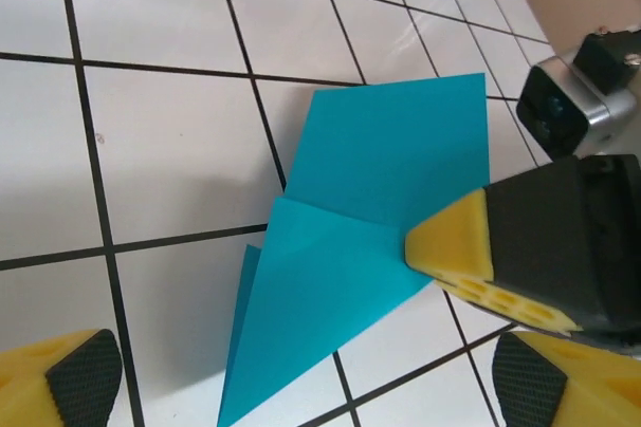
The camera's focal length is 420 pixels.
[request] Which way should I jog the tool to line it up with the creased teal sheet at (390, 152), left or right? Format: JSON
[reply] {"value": "right"}
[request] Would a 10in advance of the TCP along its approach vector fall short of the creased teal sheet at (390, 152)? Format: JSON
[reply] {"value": false}
